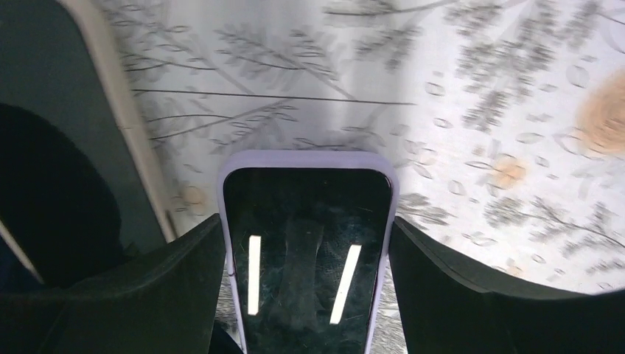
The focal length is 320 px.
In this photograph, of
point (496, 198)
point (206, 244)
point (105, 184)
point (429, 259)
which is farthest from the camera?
point (496, 198)

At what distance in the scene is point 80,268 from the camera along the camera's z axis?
0.151m

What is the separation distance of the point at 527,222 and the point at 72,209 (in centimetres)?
21.4

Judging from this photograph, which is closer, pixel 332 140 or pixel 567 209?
pixel 332 140

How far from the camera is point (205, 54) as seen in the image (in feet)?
0.383

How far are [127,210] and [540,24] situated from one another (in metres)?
0.180

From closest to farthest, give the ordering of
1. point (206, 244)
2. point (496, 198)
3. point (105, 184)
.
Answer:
point (206, 244)
point (105, 184)
point (496, 198)

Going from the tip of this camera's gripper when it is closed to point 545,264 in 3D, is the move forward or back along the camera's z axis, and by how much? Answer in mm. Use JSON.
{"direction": "forward", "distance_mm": 25}

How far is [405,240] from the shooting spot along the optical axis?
11.3 centimetres

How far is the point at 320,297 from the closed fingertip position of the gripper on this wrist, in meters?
0.038

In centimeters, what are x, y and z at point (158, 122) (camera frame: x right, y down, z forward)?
(-6.4, -2.4, 12.9)

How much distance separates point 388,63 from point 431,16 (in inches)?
0.83

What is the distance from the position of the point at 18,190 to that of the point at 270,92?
0.371 feet

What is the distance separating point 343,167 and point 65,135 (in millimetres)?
107

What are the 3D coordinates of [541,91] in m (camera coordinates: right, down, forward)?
(0.092, -0.036, 0.127)

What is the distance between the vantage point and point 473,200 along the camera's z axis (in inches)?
5.96

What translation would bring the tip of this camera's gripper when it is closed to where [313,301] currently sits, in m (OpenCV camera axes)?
(0.002, 0.040, 0.005)

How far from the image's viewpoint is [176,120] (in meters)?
0.129

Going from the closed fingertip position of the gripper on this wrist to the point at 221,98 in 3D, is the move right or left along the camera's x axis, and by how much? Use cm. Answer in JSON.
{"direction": "left", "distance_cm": 3.4}

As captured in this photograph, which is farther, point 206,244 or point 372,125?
point 372,125

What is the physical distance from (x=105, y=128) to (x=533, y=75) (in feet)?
0.548

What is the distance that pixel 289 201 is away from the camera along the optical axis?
0.128 metres

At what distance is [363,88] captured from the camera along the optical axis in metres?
0.124

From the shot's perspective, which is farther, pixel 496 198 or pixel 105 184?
pixel 496 198

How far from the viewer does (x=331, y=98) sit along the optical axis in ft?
0.413

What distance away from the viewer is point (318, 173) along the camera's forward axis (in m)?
0.123

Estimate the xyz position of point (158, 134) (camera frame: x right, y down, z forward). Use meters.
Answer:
(-0.065, -0.019, 0.131)
